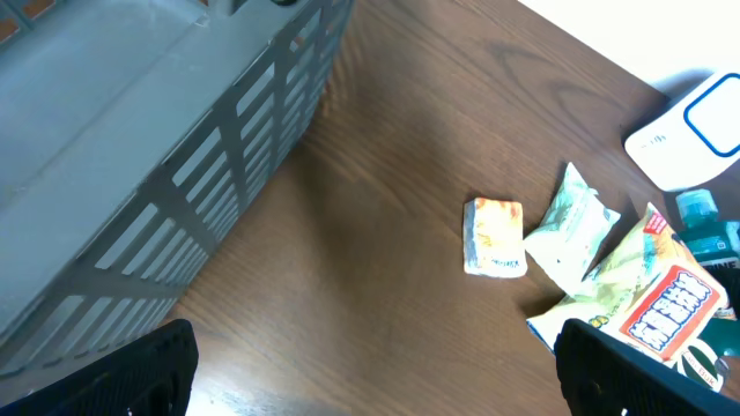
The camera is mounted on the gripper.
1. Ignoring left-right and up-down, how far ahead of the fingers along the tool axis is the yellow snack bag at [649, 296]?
Approx. 20.4 centimeters.
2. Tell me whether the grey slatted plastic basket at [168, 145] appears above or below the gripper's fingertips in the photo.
Above.
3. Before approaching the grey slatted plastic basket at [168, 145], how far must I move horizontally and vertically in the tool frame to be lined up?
Left by 4.6 centimeters, then up by 4.8 centimeters.
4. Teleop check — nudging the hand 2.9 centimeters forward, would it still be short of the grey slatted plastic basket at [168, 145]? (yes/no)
No.
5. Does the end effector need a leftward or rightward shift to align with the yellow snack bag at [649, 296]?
Right.
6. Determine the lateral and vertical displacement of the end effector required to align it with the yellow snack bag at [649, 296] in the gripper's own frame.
Right by 25.6 centimeters, then down by 15.2 centimeters.
